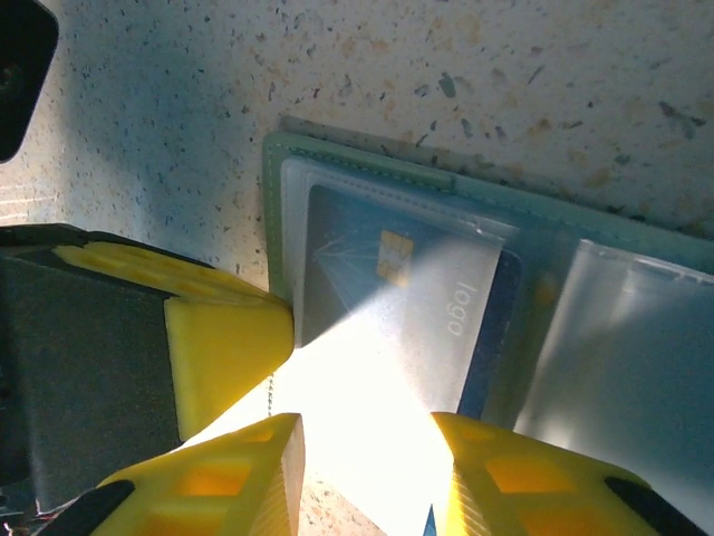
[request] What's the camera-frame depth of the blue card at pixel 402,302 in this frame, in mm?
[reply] 106 mm.
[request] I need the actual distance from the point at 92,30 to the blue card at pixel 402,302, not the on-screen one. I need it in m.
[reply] 0.176 m.
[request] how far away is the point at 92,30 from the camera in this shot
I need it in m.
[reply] 0.178 m.
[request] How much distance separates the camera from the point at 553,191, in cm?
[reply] 8.0 cm.
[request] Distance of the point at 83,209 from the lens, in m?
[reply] 0.238 m.
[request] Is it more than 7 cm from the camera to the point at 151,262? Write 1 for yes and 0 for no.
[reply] 1
